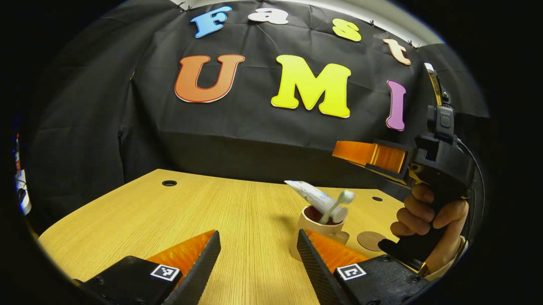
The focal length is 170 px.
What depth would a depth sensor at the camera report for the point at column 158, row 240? about 0.187 meters
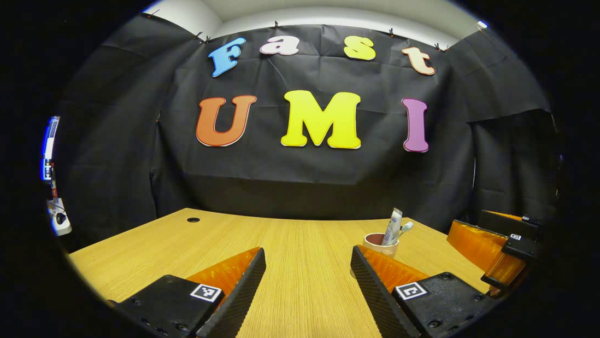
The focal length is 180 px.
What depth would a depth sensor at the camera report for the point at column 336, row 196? about 0.545 meters
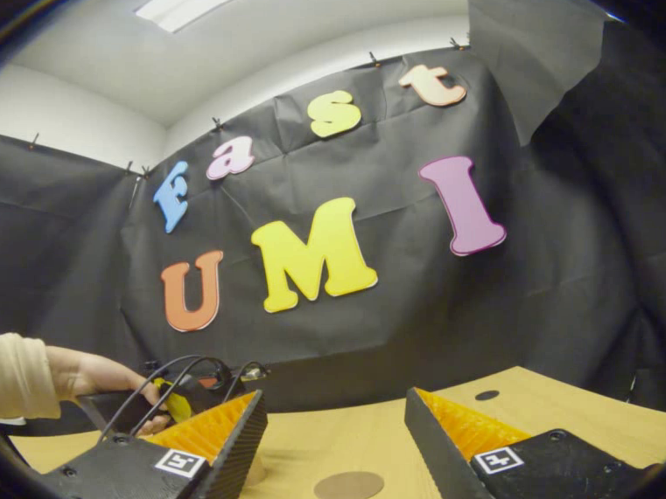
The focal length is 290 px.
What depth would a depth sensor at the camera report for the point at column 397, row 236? about 0.736 meters
